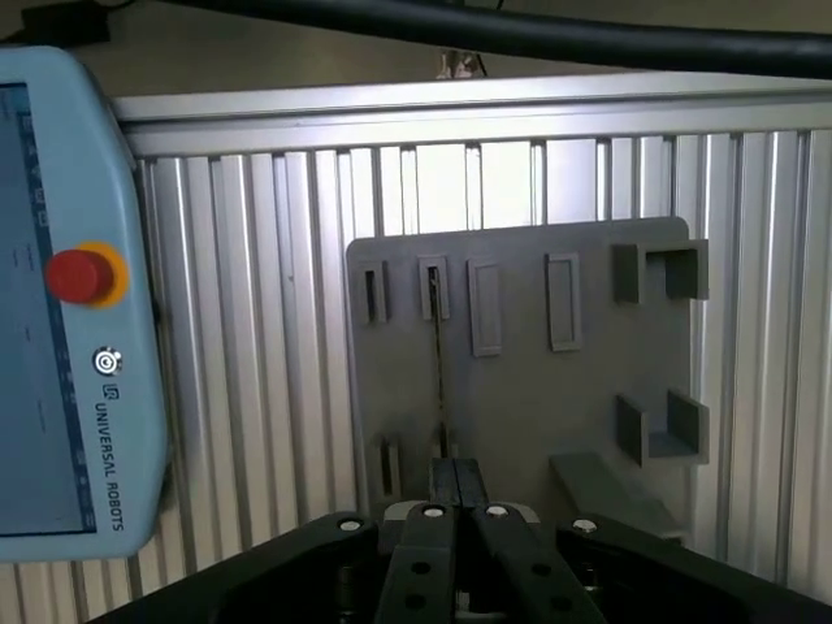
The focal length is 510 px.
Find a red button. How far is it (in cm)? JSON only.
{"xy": [79, 276], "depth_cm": 26.4}
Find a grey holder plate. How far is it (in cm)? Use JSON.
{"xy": [567, 317], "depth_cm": 30.6}
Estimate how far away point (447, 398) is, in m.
0.321
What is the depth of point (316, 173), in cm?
31.5
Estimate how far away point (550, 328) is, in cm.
31.0
